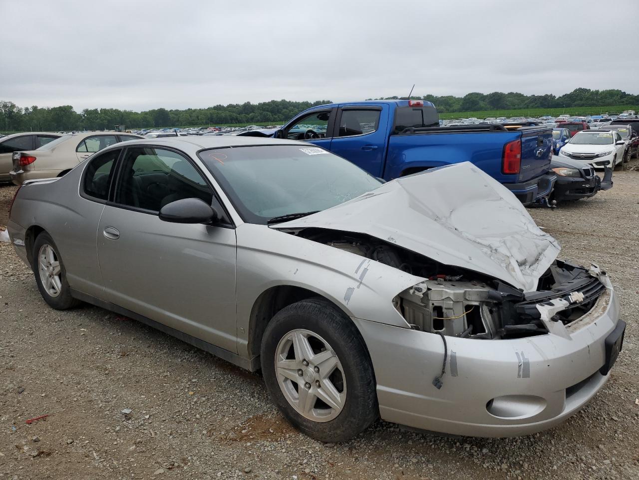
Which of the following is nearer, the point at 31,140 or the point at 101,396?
the point at 101,396

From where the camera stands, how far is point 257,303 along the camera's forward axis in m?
2.73

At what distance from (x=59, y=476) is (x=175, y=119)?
214ft

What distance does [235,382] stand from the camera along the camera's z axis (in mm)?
3258

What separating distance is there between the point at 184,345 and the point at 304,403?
1.59 m

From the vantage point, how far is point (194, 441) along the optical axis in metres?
2.63

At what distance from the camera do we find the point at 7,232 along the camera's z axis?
4.99 meters

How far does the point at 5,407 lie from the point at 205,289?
56.4 inches

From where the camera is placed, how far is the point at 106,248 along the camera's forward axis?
142 inches

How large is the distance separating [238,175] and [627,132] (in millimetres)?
23837

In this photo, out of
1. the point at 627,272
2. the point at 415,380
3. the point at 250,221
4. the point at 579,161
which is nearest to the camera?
the point at 415,380

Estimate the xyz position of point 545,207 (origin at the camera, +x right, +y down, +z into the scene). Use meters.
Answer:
(4.83, -0.69, 10.34)

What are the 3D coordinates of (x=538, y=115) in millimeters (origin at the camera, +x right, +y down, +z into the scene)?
(33189, -18884, 73312)

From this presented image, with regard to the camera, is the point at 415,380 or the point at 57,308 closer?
the point at 415,380

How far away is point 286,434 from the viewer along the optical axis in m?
2.67

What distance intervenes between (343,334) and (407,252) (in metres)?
0.63

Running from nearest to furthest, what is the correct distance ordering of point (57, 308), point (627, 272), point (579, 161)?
point (57, 308) < point (627, 272) < point (579, 161)

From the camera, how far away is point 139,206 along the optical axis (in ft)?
11.5

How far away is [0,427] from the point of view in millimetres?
2783

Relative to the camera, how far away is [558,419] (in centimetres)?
221

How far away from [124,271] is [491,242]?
2521 millimetres

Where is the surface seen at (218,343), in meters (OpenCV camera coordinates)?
(-0.63, 0.64, 3.02)

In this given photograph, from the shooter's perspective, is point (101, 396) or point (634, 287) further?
point (634, 287)
